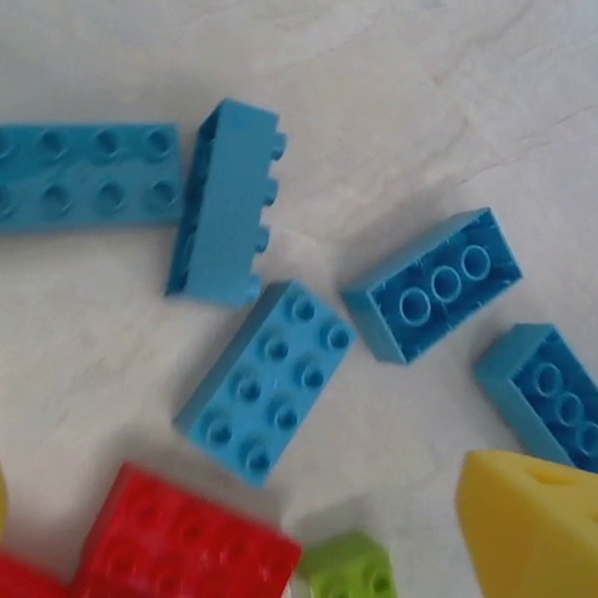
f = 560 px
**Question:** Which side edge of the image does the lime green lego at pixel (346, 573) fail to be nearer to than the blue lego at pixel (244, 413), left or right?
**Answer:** left

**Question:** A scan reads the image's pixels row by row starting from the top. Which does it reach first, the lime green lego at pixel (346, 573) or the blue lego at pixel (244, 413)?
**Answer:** the blue lego

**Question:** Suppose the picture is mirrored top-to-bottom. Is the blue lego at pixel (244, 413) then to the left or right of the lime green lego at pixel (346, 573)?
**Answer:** left

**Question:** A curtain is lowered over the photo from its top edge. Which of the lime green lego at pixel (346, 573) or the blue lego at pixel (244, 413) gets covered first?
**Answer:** the blue lego

